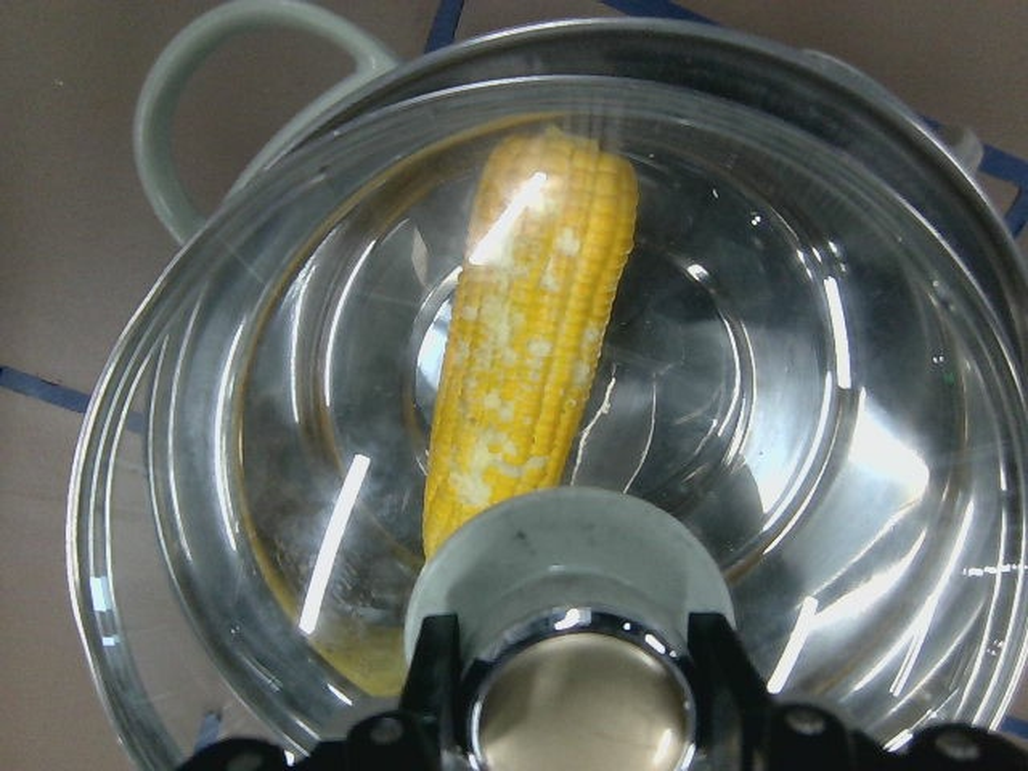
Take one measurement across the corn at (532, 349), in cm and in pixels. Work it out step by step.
Real size: about 4.8 cm
Edges: (450, 334), (596, 362)
Size in the image = sqrt((596 - 450)^2 + (362 - 334)^2) = 149 px
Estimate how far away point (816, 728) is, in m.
0.108
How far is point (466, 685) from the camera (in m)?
0.135
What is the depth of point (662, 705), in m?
0.133
